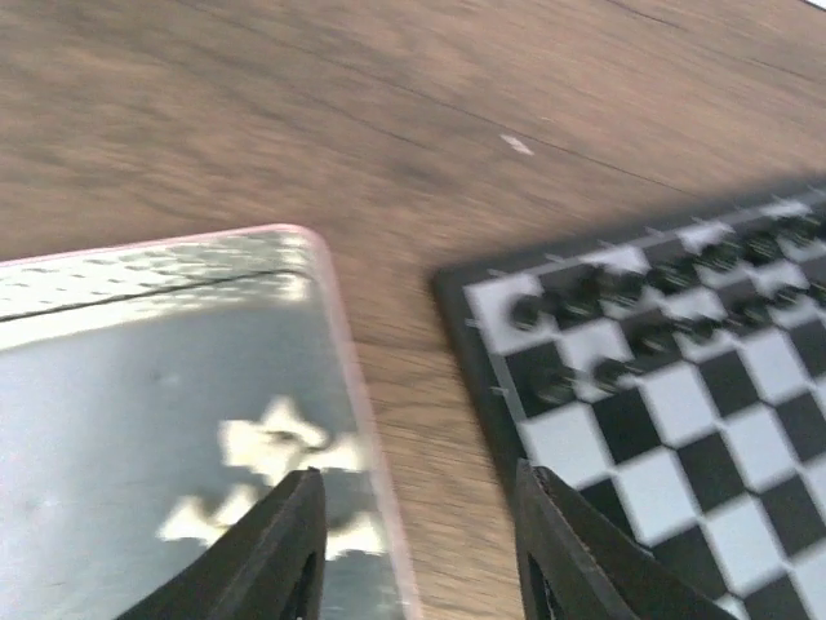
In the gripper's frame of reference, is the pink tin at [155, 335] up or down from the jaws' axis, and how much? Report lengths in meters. down: 0.023
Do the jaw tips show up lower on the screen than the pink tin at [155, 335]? yes
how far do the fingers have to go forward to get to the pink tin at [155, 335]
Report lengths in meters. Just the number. 0.112
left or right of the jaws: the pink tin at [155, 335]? left
